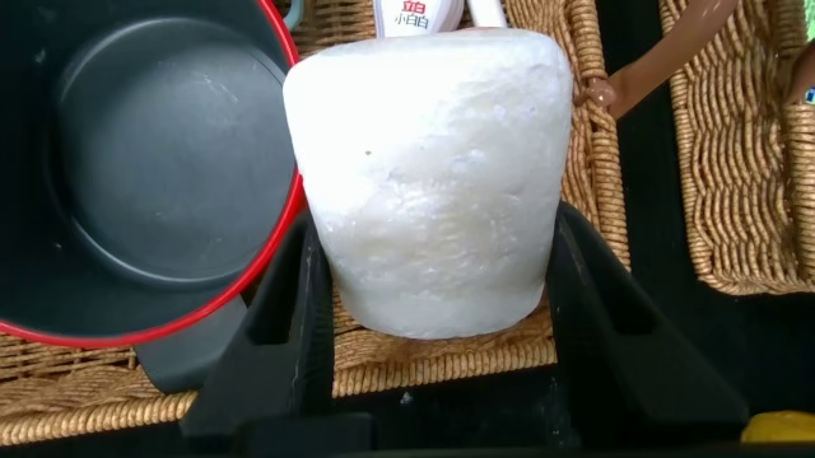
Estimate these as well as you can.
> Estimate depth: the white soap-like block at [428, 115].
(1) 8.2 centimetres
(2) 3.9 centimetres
(1) 8.2 centimetres
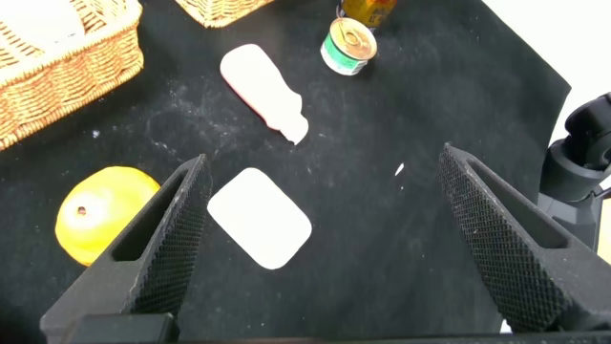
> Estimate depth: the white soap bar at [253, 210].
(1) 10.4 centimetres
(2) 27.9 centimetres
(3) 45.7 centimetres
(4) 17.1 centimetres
(2) 27.9 centimetres
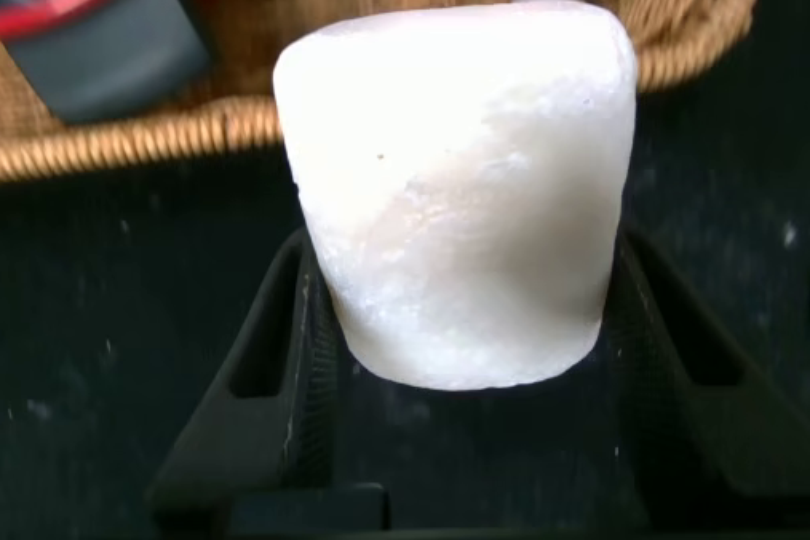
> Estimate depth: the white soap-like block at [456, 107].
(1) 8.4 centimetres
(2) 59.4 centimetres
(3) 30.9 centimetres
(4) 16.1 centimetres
(1) 8.4 centimetres
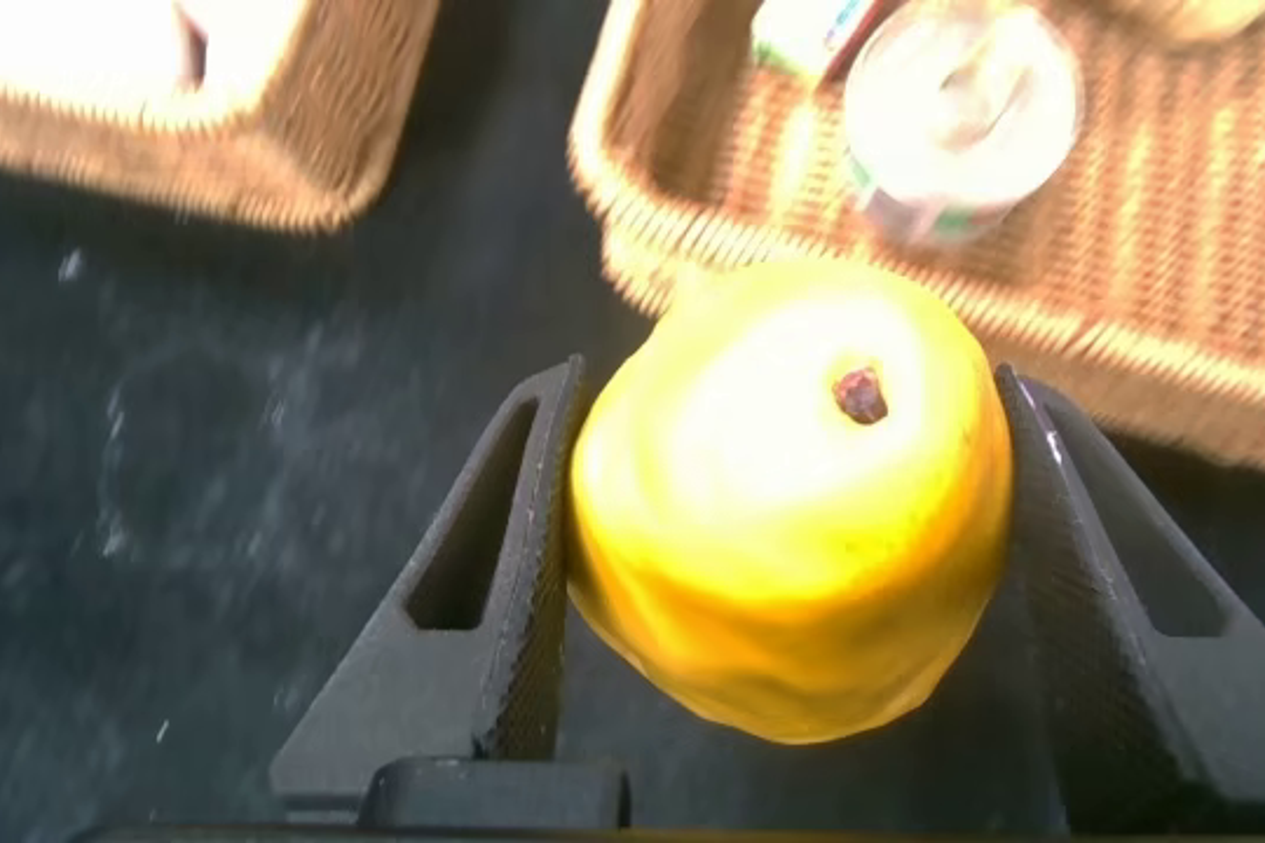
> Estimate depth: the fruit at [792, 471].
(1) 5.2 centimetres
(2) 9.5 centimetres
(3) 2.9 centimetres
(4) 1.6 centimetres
(2) 9.5 centimetres
